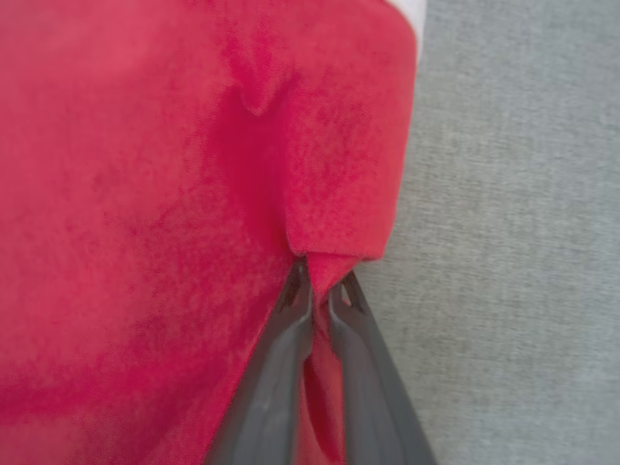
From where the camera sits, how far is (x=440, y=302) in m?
0.102

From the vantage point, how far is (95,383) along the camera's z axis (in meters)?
0.103

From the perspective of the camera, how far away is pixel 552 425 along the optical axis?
0.331 feet

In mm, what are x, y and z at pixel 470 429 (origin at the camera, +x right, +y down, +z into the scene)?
(57, 70, 102)

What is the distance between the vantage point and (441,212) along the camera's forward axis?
0.339ft

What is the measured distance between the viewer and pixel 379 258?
10.1cm

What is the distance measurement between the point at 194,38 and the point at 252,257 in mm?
73

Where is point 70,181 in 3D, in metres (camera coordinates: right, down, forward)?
(-0.078, -0.017, 0.107)

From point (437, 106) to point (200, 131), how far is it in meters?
0.079

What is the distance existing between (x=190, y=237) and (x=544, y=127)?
12.7cm

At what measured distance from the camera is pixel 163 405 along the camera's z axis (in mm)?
97

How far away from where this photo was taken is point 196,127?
108 millimetres

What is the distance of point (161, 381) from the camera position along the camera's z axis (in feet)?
0.331

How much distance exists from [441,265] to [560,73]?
0.263 feet
